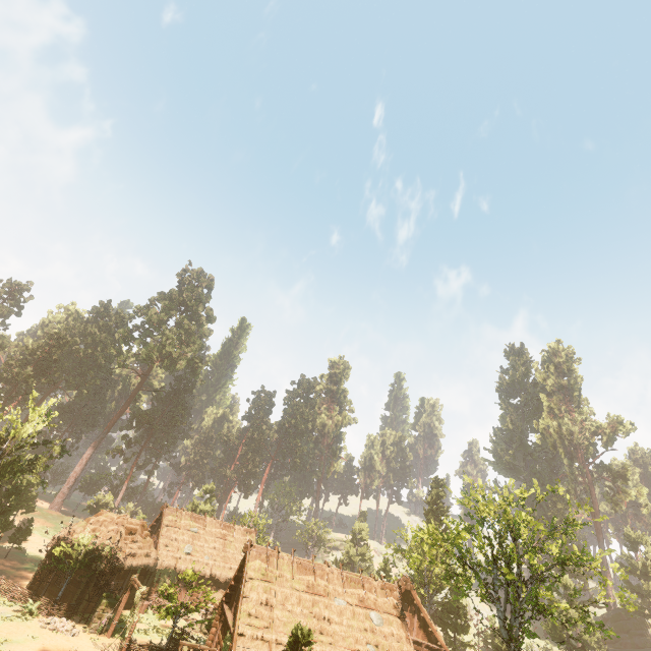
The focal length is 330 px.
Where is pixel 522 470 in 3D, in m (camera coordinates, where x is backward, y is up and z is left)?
(-79.94, -35.60, -48.34)

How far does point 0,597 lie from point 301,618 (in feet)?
76.5

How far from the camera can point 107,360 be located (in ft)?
223

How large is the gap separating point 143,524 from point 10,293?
55953 millimetres

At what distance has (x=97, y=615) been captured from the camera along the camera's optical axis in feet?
77.4

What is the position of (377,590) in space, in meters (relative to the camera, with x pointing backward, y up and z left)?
(-24.67, -20.08, -3.97)

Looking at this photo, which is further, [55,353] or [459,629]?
[55,353]

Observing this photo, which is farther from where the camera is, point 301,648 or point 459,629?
point 459,629

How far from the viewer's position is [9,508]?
1280 inches

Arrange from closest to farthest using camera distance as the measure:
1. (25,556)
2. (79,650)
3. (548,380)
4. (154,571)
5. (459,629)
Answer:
(79,650)
(154,571)
(25,556)
(459,629)
(548,380)

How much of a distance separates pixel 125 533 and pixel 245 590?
16.1 metres

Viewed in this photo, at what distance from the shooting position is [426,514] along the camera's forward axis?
55312 mm

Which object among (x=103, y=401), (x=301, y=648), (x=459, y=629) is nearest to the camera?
(x=301, y=648)

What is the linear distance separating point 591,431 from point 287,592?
81.0 m

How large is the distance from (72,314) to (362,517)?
84046mm

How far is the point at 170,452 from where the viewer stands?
230 feet

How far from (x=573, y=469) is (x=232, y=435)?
76429mm

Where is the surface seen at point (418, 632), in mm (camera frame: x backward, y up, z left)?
(-31922, -30076, -9128)

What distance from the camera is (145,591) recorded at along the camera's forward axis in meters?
22.3

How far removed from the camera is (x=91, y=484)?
65.7 m

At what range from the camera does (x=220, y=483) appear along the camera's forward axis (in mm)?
79125

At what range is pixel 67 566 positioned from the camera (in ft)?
82.6

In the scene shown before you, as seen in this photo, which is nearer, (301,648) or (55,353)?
(301,648)
